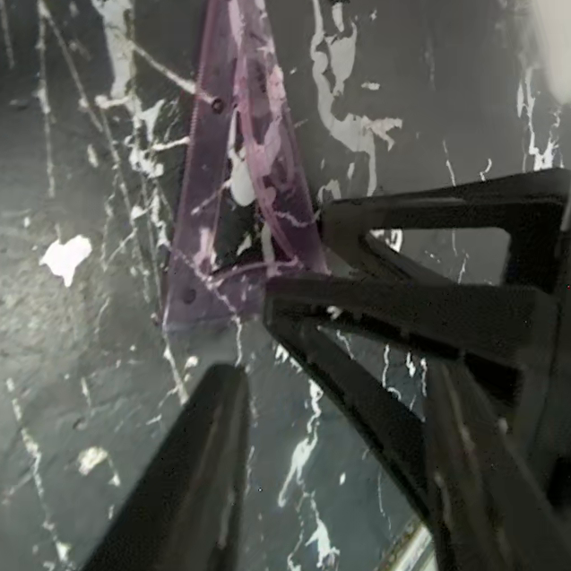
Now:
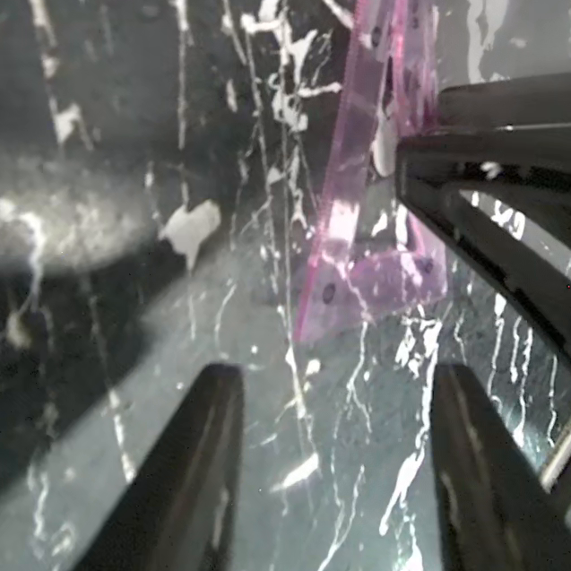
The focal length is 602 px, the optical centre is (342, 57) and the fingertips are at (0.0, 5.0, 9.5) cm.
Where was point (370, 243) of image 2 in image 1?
[235, 260]
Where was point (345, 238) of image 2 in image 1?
[209, 257]
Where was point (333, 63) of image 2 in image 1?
[182, 122]
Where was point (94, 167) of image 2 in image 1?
out of view
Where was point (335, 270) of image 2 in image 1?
[199, 280]
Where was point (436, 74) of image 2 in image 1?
[286, 120]
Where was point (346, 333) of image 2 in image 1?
[220, 333]
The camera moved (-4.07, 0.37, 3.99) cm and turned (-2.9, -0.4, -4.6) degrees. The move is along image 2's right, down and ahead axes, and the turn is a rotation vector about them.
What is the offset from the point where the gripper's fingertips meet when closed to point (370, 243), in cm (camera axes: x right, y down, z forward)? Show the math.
Same point in image 1: (235, 260)
Lens distortion: small
With the camera's turn undone = (235, 260) rotated by (2.9, 0.4, 4.6) degrees = (226, 218)
Shift in x = 226 − 370 = -144 px
Pixels from centre = 226 − 342 = -116 px
Depth = (focal length × move right − pixels from centre × move ahead) ÷ shift = (602 × (-4.07) − (-116) × 3.99) ÷ (-144) = (-2450.14 − (-462.84)) ÷ (-144) = -1987.3 ÷ (-144) = 13.8 cm
Right of the camera ≈ 0.7 cm
Down from the camera ≈ 4.0 cm
From the fingertips = (right, down, depth) − fingertips = (0.7, 4.0, 13.8) − (0.0, 5.0, 9.5) = (0.7, -1.0, 4.3) cm
Would the fingertips close on that exact spot? no
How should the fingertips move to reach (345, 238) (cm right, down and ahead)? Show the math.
Same point in image 1: (209, 257)
Lens distortion: small
With the camera's turn undone = (209, 257) rotated by (2.9, 0.4, 4.6) degrees = (201, 213)
Shift in x = 201 − 345 = -144 px
Pixels from centre = 201 − 342 = -141 px
Depth = (focal length × move right − pixels from centre × move ahead) ÷ shift = (602 × (-4.07) − (-141) × 3.99) ÷ (-144) = (-2450.14 − (-562.59)) ÷ (-144) = -1887.55 ÷ (-144) = 13.1 cm
Right of the camera ≈ 0.1 cm
Down from the camera ≈ 3.7 cm
From the fingertips = (right, down, depth) − fingertips = (0.1, 3.7, 13.1) − (0.0, 5.0, 9.5) = (0.1, -1.3, 3.6) cm
Would the fingertips close on that exact spot? no
